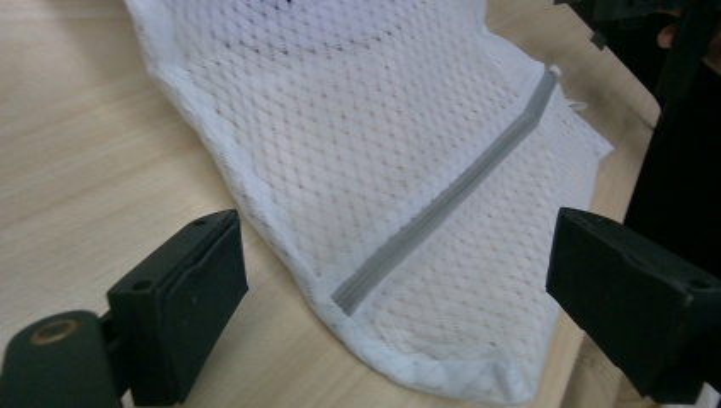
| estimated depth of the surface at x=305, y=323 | 14cm |
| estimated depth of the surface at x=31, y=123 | 13cm |
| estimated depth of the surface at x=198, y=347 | 7cm |
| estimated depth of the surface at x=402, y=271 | 17cm |
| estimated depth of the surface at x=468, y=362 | 16cm |
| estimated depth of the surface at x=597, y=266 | 8cm |
